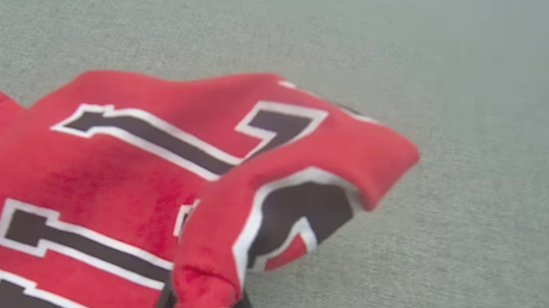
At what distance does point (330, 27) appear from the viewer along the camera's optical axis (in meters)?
0.258

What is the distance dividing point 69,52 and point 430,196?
18.0 cm

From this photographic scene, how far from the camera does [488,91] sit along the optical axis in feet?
0.740

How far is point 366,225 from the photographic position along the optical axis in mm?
156

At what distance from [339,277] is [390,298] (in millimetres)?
17

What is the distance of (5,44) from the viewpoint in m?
0.214

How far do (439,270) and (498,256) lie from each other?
0.022 m

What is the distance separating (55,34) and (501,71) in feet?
0.738

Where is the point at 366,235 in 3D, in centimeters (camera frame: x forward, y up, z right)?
(15.3, -2.8, 3.1)

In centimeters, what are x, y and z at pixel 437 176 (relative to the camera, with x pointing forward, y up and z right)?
(17.8, -1.0, 6.1)

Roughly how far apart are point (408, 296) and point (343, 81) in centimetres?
11.3

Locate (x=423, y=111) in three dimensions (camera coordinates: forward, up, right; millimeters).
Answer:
(208, 17, 63)

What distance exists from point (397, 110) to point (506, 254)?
0.255 ft

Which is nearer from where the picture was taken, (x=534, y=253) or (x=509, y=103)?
(x=534, y=253)

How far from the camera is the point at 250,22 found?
253 millimetres

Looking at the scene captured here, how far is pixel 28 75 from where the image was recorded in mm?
197

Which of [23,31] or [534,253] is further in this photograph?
[23,31]

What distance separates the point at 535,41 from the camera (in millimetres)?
269

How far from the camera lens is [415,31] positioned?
0.866ft

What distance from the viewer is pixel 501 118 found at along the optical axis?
0.210 metres
